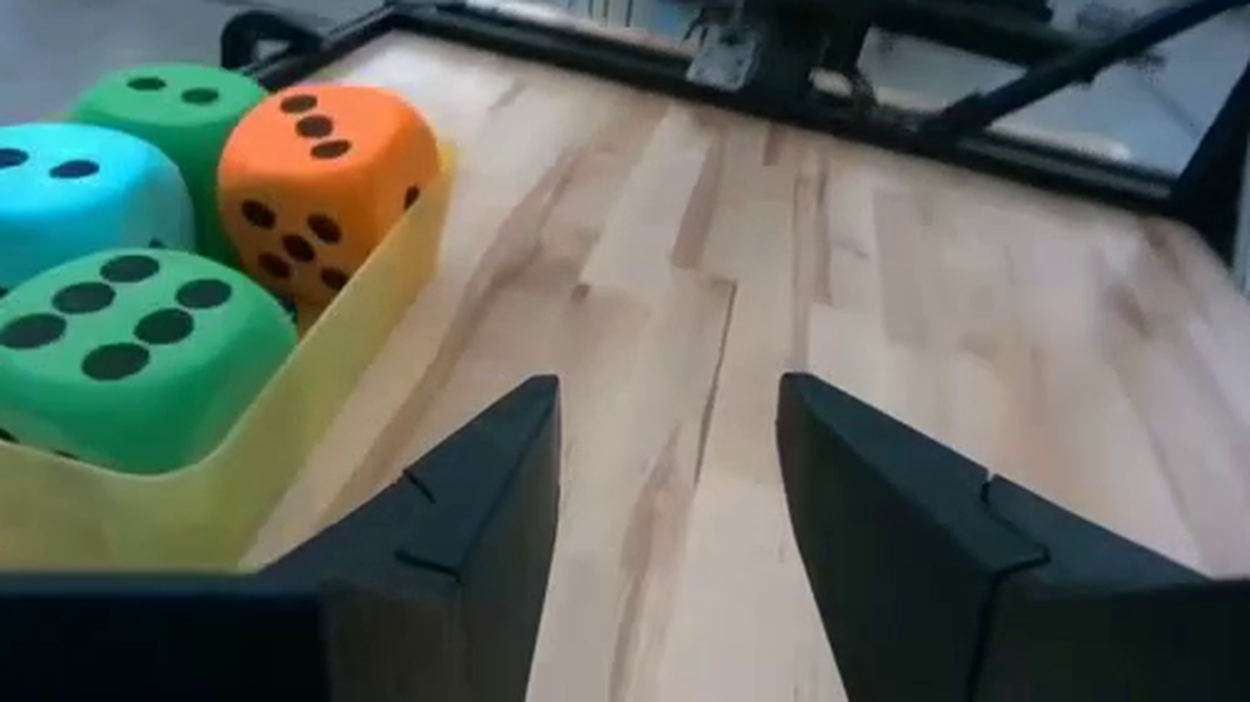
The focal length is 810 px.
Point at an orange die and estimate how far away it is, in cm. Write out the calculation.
Pixel: (328, 157)
Opposite edges: (244, 117), (384, 236)
Size in the image = √((384 - 244)² + (236 - 117)²) = 184 px
Actual size ≈ 8.7 cm
Depth = focal length × actual size / size in the image = 810 × 8.7 / 184 = 38.3 cm
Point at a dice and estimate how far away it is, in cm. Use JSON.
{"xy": [112, 368], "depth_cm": 23.0}
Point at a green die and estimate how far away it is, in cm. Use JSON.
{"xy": [179, 105], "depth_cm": 37.8}
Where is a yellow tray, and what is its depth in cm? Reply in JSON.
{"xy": [31, 507], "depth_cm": 23.2}
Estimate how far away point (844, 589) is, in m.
0.09
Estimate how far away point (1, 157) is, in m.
0.31
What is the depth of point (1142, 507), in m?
0.37
